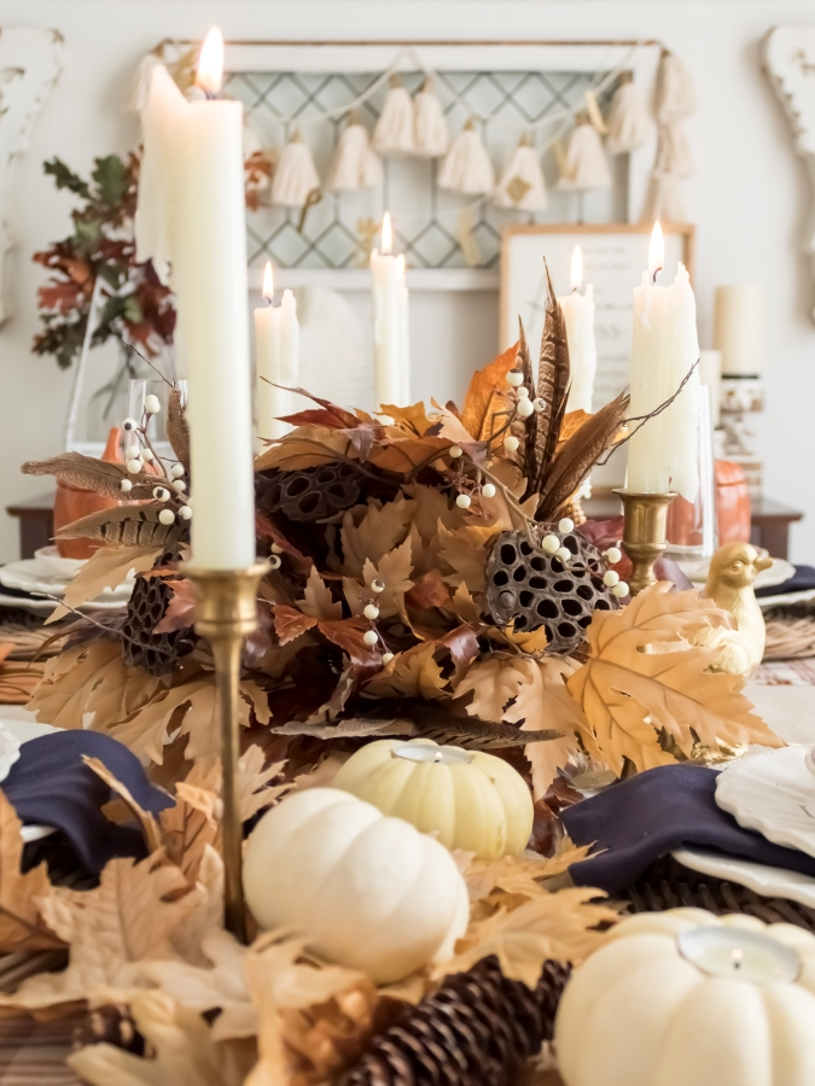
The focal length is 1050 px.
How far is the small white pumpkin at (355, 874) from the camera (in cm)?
35.5
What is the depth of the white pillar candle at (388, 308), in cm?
82.9
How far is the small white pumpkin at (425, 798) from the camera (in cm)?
48.9
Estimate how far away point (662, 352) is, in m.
0.66
